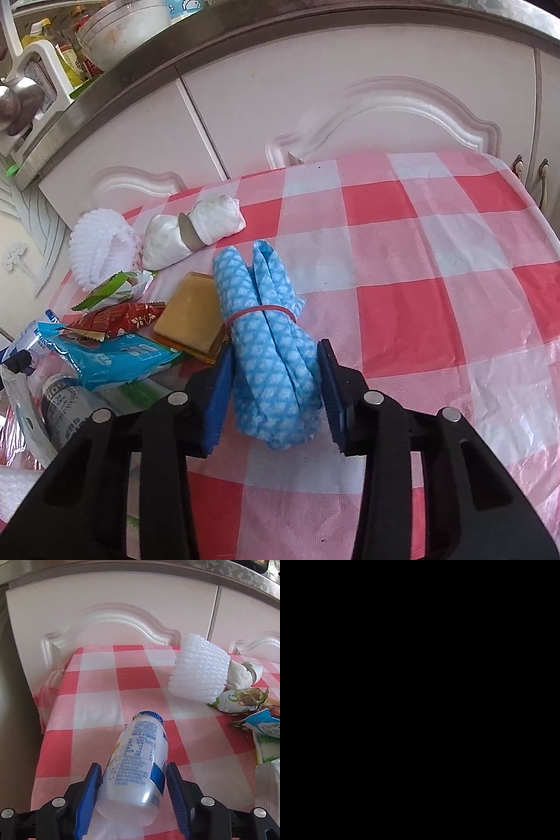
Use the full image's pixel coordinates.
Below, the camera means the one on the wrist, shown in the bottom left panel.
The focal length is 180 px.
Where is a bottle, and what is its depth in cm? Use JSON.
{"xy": [135, 767], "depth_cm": 10.0}
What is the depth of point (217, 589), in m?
0.246
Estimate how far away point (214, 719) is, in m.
0.203
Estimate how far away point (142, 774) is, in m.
0.097
